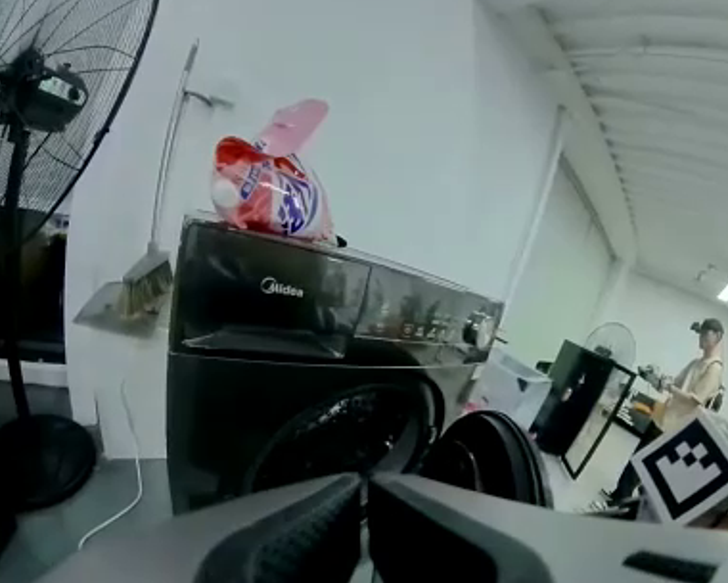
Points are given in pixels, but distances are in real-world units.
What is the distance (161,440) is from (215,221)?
0.926m

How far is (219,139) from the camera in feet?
2.706

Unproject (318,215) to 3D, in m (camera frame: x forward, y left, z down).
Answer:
(0.368, 0.057, -0.098)

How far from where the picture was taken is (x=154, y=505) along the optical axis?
60.3 centimetres

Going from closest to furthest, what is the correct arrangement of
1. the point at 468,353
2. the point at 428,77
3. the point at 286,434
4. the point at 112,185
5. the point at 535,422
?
the point at 286,434 → the point at 468,353 → the point at 112,185 → the point at 428,77 → the point at 535,422

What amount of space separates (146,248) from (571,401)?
3.081 meters

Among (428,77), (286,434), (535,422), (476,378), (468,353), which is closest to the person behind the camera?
(286,434)

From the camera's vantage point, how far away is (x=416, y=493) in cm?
7.9

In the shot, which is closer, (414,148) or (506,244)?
(414,148)

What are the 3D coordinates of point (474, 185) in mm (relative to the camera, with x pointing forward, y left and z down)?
(1517, -596, -593)

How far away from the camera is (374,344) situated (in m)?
0.385

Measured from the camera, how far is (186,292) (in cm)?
25.5

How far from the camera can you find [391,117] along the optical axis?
1135 mm

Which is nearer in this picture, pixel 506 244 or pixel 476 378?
pixel 476 378

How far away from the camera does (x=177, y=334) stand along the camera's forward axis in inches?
10.20

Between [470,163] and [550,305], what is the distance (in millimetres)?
2262

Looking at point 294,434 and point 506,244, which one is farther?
point 506,244

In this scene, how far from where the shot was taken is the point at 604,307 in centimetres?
437.6

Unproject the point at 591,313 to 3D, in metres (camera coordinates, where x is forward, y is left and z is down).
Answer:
(4.093, -3.765, 0.252)

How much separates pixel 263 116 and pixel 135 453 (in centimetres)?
121.1

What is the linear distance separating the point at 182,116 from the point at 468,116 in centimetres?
128.2

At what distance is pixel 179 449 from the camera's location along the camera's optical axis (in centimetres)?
28.2

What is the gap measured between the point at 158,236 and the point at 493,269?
1.817 meters
